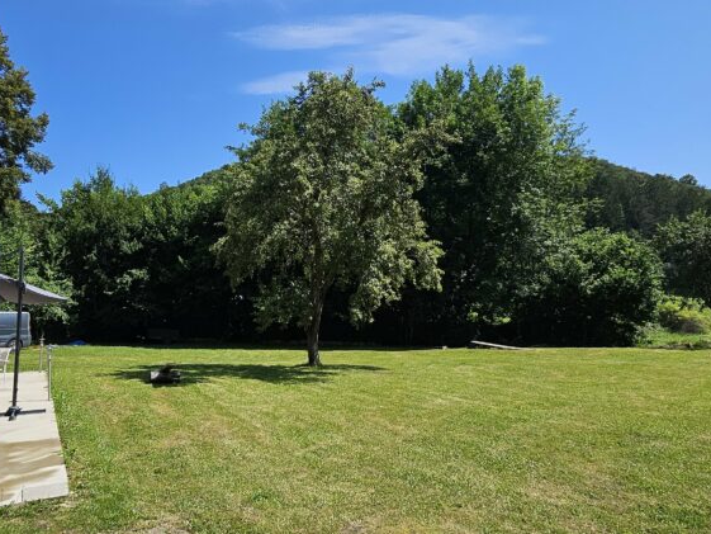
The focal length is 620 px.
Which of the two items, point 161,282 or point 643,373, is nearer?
point 643,373

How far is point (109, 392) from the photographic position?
10099mm

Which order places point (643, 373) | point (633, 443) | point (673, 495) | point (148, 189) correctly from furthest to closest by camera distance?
1. point (148, 189)
2. point (643, 373)
3. point (633, 443)
4. point (673, 495)

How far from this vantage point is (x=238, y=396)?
33.5 feet

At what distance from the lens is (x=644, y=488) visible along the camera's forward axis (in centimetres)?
559

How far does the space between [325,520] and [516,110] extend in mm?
26648

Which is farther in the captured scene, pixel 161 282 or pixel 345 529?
pixel 161 282

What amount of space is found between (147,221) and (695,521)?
26398mm

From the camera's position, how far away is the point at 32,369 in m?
13.8

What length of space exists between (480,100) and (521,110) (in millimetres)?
1838

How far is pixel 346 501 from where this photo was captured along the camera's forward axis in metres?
4.91

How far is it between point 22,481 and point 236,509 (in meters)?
1.91

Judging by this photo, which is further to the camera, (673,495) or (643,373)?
(643,373)

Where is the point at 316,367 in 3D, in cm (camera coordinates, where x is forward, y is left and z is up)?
(1542, 100, -248)

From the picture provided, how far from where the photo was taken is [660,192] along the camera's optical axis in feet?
259

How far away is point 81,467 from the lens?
5.55m

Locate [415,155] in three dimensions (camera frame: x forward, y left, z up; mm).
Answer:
(16269, -1483, 2861)

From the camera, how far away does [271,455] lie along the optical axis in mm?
6327

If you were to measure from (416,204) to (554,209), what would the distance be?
672 inches

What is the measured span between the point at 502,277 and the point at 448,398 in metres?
17.7

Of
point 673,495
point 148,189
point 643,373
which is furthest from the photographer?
point 148,189

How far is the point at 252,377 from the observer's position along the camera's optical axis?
13.0 metres

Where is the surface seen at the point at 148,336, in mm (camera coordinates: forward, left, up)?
(26905, 9182, -3095)
